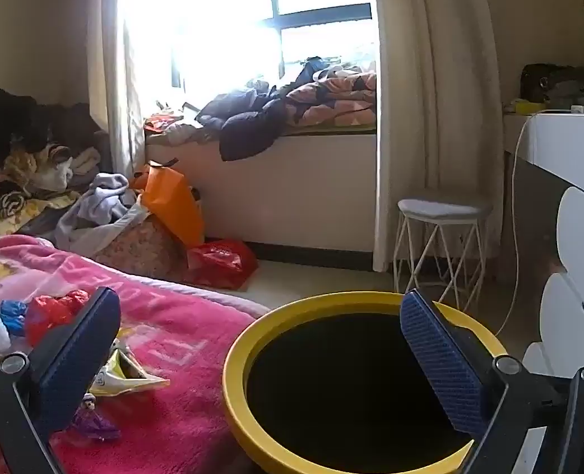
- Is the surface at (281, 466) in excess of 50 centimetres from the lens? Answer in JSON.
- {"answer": false}
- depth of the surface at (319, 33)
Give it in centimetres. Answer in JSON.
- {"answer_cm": 199.8}
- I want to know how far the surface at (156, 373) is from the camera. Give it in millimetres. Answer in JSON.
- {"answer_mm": 325}
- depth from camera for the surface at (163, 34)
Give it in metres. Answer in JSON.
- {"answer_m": 2.106}
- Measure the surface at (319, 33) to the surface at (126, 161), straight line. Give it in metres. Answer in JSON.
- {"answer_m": 1.495}
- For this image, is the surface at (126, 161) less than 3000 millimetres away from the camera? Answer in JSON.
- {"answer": true}
